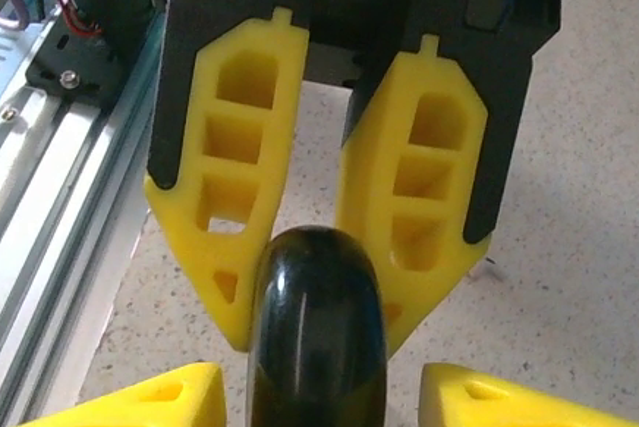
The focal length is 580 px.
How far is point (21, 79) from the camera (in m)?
0.43
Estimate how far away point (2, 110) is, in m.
0.42
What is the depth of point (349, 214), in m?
0.12
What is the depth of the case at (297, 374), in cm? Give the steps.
Physical size: about 2.0 cm
Endpoints: (248, 374), (386, 374)
Size in the image = 386 - 248 = 138 px
Depth = focal length * physical size / size in the image = 580 * 2.0 / 138 = 8.4 cm
